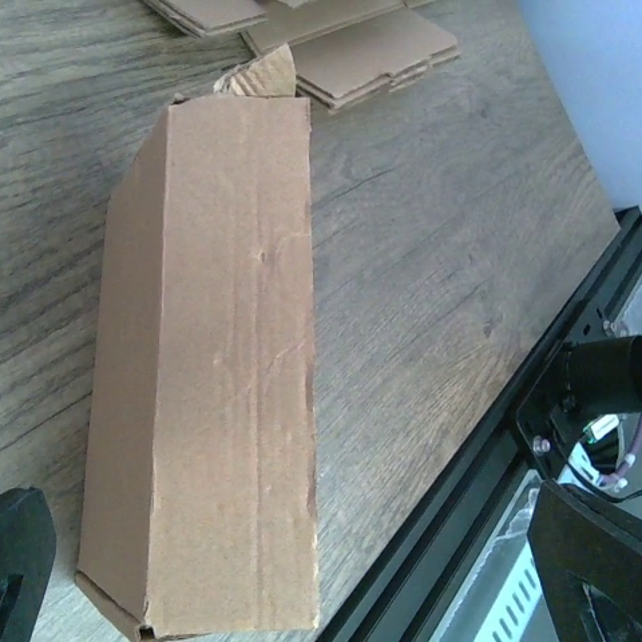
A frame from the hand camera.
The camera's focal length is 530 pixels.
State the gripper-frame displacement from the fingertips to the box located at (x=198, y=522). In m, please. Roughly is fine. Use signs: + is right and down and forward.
-0.03, 0.05, 0.05
